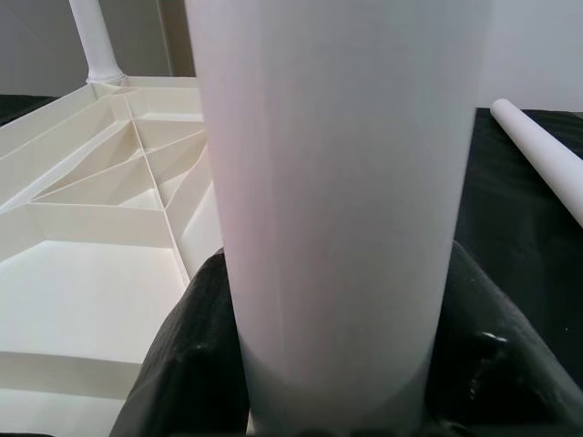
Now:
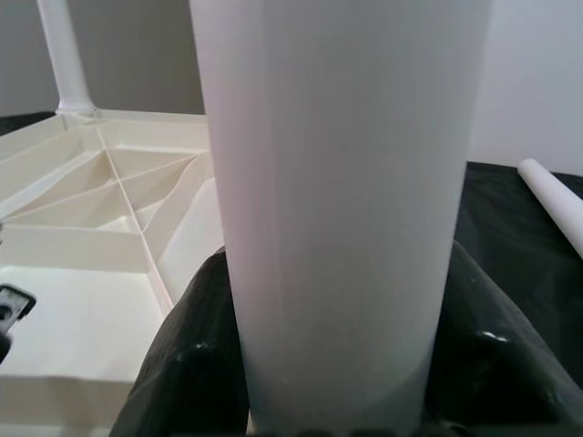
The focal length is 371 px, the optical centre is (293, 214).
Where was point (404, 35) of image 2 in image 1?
out of view
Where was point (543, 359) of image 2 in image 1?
on the gripper
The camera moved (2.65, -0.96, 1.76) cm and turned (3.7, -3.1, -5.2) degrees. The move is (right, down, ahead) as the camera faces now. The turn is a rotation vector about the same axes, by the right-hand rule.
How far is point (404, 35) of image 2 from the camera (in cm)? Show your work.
In image 1: out of view, so can't triangulate
Depth by eye: about 4.8 cm
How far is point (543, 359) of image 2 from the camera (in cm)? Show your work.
In image 1: it moves with the camera, so can't triangulate
Depth by eye: about 5.5 cm
